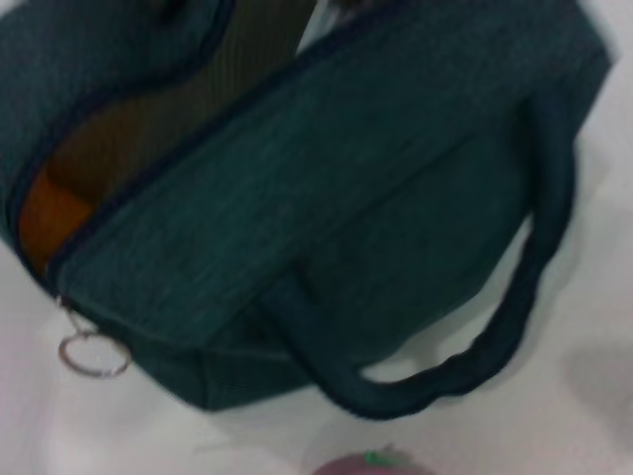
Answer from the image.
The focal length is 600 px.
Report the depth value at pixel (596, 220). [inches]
13.9 inches.

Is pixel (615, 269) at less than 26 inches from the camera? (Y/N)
Y.

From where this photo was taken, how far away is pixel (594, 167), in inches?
14.6 inches.

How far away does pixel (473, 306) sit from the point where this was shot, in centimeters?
33.6 centimeters.

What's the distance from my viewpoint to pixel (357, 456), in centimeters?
30.2 centimeters.

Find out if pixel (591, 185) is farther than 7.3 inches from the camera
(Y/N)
Y.

